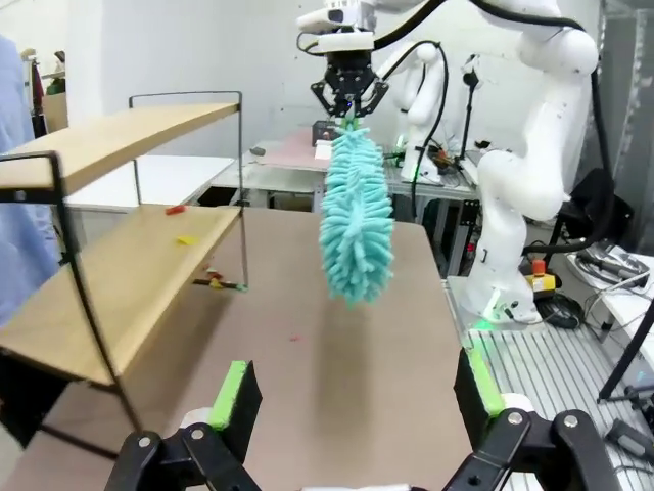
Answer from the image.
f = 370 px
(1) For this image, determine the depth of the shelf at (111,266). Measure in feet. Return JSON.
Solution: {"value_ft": 1.4}
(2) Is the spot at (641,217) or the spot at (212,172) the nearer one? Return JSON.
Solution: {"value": "spot at (212,172)"}
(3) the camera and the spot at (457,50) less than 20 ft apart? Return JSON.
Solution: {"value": true}
